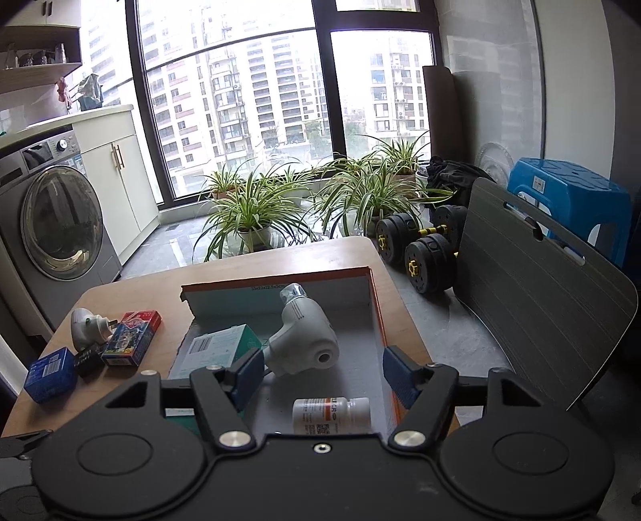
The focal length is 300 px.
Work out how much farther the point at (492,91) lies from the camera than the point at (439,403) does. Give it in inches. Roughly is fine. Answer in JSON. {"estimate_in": 38}
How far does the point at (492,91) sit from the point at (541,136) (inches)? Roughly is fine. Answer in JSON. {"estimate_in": 16}
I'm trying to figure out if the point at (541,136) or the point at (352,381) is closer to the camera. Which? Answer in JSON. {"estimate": "point at (352,381)"}
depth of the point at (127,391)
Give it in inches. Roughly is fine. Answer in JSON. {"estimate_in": 3}
